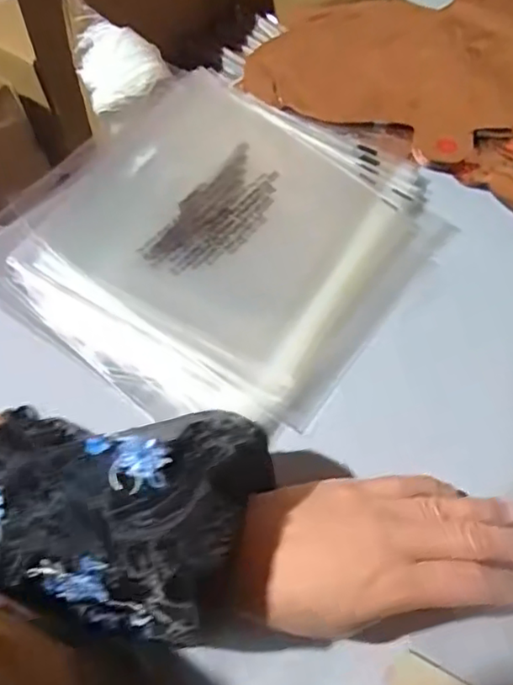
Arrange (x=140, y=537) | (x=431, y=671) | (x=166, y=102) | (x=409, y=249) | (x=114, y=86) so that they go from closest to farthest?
(x=140, y=537) < (x=431, y=671) < (x=409, y=249) < (x=166, y=102) < (x=114, y=86)

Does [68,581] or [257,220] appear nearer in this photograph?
[68,581]

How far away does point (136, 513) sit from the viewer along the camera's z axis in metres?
0.253

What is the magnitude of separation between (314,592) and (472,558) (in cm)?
8.0

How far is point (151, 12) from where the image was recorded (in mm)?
1118

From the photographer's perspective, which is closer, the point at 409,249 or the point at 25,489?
the point at 25,489

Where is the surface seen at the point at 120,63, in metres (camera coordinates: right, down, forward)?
(-0.160, -0.328, 0.719)

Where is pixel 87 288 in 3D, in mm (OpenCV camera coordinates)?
(-115, -37, 417)

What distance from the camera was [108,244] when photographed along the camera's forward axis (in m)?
0.431

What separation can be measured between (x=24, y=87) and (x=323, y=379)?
94.1cm

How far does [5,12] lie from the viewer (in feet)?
3.669

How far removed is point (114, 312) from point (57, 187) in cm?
12.9

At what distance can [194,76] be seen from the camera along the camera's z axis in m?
0.494

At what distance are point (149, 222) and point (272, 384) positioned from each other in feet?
0.494

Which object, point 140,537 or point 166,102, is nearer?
point 140,537

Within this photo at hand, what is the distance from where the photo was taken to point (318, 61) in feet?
1.708

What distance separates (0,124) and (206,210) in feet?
2.504

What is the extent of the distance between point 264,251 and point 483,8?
0.320 m

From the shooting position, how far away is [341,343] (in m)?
0.405

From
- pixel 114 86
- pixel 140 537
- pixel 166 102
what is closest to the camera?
pixel 140 537

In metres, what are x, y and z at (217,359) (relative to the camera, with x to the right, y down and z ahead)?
(-0.025, 0.011, 0.388)

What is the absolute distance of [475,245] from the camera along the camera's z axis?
1.452 ft

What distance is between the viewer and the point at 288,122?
0.477m
